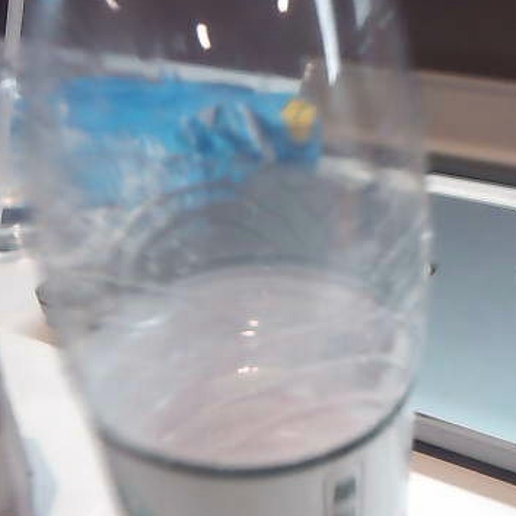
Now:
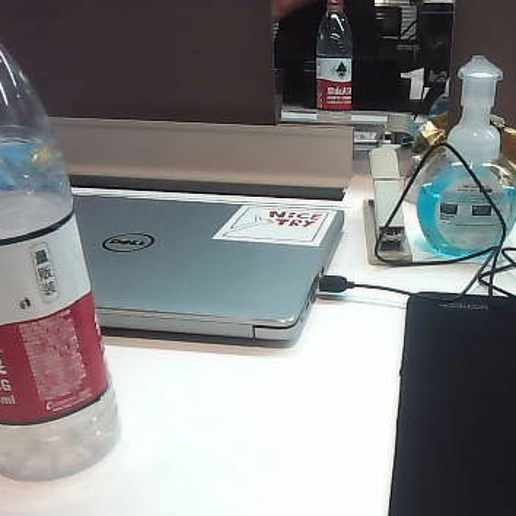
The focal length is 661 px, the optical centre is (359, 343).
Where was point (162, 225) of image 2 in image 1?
[446, 239]
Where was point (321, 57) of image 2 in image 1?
out of view
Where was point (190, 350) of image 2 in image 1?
[495, 497]
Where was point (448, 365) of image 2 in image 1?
out of view
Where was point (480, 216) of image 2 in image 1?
out of view
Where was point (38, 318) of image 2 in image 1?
out of view
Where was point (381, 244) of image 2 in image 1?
out of view
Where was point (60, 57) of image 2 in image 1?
out of view
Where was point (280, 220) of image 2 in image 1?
out of view
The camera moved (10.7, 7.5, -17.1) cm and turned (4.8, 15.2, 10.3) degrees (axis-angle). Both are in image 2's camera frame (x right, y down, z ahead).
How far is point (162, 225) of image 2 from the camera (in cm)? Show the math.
Match in image 1: (446, 239)
Lens distortion: small
With the camera's turn undone = (446, 239) rotated by (-4.8, -15.2, -10.3) degrees = (255, 297)
Parallax in x = 255 - 162 = 93 px
Pixels from centre = 255 - 359 = -104 px
Depth = (focal length × move right - pixels from centre × move ahead) / parallax = (661 × 10.7 - (-104) × (-17.1)) / 93 = (7072.7 - 1778.4) / 93 = 5294.3 / 93 = 56.9 cm
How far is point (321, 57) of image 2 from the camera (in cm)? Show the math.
Match in image 1: out of view, so can't triangulate
Estimated depth ≈ 119.3 cm
